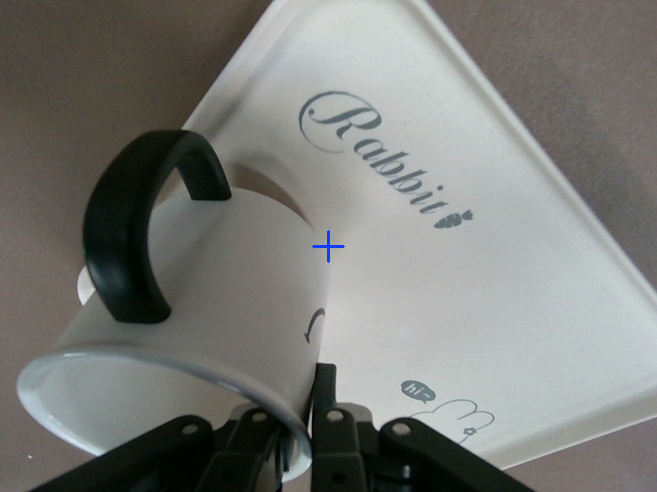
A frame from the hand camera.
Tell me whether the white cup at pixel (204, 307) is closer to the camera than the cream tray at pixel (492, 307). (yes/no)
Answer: yes
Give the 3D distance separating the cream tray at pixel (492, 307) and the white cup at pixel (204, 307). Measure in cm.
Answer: 15.6 cm
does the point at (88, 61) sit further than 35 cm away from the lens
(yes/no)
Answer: no
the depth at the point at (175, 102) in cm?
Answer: 15.6 cm
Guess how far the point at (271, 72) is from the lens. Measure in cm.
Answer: 14.3 cm
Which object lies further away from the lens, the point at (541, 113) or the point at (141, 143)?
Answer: the point at (541, 113)
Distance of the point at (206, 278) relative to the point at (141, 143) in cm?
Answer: 4.2 cm
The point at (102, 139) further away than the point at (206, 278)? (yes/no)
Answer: yes
